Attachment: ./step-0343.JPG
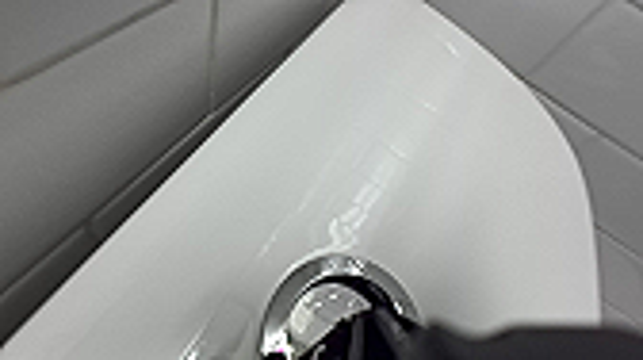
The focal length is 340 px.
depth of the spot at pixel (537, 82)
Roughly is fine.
~11 inches.
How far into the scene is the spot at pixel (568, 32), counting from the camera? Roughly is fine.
~10 inches.
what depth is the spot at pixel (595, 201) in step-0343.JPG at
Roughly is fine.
~13 inches.
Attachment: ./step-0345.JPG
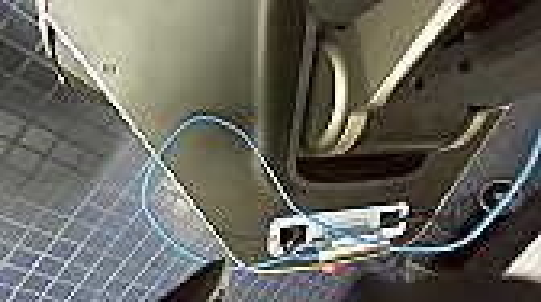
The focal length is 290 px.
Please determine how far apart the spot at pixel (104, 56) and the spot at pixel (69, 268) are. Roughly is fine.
~23 inches.
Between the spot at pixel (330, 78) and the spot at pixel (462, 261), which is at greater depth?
The spot at pixel (462, 261).
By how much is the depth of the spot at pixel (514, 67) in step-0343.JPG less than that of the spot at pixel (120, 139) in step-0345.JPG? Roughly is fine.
12 inches.
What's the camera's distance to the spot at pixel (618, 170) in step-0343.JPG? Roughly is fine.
~11 inches.
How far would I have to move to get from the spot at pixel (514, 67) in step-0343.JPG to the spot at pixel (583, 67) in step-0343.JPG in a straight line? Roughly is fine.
~2 inches.
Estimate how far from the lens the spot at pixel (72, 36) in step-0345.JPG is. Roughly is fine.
~10 inches.
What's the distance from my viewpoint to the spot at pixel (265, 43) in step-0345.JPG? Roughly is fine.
~12 inches.
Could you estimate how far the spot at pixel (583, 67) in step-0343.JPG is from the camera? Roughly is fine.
~10 inches.
